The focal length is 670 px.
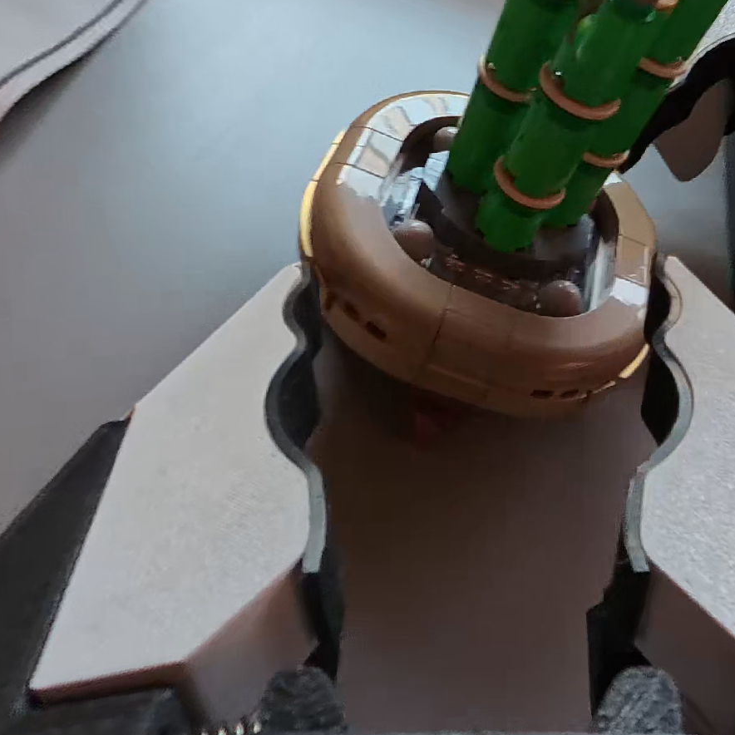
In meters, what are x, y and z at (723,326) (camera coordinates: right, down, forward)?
(0.058, -0.007, 0.100)

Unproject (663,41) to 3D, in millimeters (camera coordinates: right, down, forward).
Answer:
(59, -65, 120)

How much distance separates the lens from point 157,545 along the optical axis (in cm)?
8.0

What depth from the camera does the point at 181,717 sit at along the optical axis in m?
0.070

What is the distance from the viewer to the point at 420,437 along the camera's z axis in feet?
0.633

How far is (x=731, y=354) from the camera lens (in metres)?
0.093

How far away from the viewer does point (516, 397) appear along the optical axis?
0.152m

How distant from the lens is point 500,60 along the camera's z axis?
13.5cm

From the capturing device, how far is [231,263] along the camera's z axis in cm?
21.1

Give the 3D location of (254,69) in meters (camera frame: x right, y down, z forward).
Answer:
(-0.040, -0.114, 0.258)

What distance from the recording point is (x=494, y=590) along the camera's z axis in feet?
0.572

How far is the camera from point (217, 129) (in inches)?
9.38
